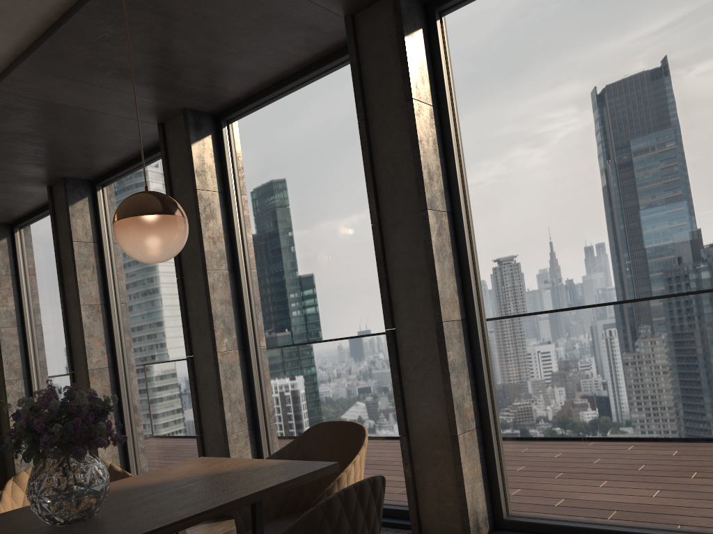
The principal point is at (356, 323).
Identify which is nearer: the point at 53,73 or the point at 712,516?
the point at 712,516

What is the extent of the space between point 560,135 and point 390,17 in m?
1.14

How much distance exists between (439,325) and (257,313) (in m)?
1.78

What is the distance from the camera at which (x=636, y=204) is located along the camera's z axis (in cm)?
287

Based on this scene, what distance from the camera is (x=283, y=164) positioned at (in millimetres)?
4316

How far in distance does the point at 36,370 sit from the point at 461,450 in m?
5.67

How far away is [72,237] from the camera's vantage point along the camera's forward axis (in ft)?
18.7

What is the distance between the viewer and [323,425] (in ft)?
8.87

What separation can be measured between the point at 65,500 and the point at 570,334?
2.40 m

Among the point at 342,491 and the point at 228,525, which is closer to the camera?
the point at 342,491

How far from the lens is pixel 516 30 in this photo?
3183mm

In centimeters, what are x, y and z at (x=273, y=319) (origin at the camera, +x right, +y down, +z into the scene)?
(-60, -3, 448)

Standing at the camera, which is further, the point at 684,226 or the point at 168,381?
the point at 168,381

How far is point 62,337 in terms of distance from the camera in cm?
657

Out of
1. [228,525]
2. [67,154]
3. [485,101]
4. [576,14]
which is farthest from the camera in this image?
[67,154]

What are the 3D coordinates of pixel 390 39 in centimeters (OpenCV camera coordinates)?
(19, -155, 336)

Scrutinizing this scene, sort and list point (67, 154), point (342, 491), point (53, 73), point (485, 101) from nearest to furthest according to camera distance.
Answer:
point (342, 491) < point (485, 101) < point (53, 73) < point (67, 154)

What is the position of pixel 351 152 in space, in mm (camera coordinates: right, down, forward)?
(-29, -1090, 3921)

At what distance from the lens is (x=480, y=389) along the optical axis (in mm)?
3402

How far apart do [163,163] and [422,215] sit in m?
2.41

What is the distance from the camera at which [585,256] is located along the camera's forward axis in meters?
3.04

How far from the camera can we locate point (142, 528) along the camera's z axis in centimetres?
157

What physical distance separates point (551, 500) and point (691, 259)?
139 cm
